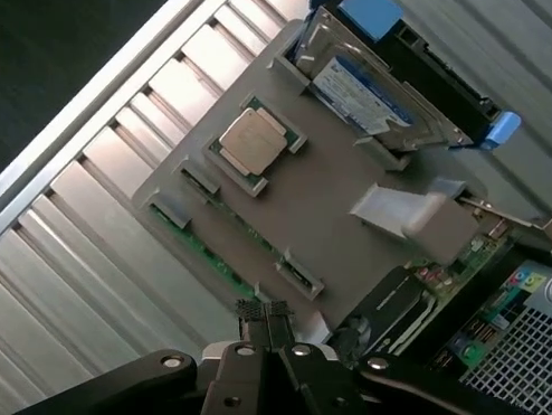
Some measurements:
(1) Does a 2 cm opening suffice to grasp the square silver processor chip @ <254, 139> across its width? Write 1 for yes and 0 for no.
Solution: 0
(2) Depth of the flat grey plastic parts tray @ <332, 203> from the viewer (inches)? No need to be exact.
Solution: 14 in
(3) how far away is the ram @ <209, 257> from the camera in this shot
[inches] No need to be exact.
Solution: 13 in
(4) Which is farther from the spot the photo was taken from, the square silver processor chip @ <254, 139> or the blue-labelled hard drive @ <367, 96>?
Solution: the square silver processor chip
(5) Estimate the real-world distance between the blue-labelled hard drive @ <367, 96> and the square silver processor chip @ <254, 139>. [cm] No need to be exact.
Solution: 11 cm
